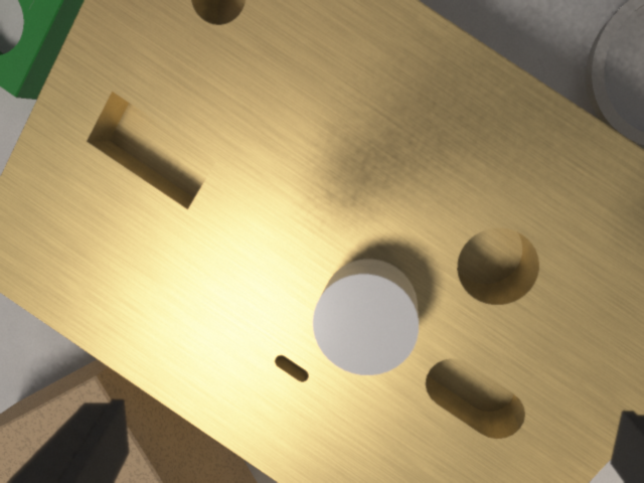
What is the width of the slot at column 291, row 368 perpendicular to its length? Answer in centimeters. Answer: 0.5
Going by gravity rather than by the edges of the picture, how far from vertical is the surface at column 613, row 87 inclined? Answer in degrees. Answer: 90
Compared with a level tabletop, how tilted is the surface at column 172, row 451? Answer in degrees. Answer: 90
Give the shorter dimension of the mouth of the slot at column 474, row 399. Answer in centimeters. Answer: 1.7
